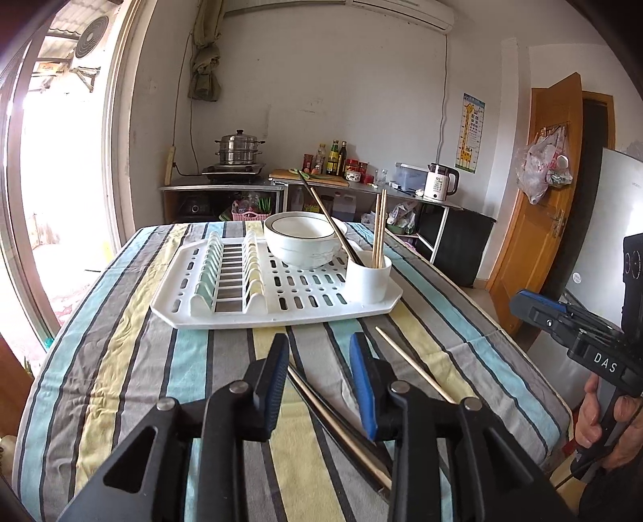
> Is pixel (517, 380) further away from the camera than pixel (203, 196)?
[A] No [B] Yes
A
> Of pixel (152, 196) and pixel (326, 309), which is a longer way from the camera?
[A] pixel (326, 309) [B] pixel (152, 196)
B
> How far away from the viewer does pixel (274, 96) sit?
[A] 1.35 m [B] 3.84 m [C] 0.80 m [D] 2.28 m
A
